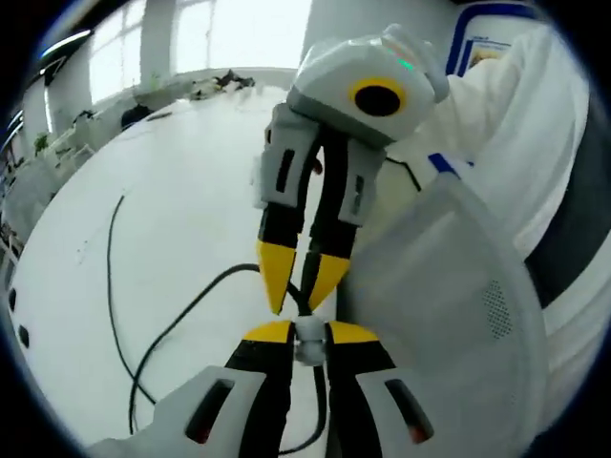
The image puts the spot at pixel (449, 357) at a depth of 6in.
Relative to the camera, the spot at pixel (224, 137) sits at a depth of 25in.
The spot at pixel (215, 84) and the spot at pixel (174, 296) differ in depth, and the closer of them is the spot at pixel (174, 296).
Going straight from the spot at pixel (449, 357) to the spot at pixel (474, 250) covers 5in.
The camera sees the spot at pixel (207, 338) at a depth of 9in.
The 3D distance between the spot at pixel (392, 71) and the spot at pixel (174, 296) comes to 14in.
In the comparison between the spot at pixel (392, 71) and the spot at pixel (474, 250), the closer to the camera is the spot at pixel (392, 71).
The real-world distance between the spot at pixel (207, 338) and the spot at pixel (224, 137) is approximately 26in.
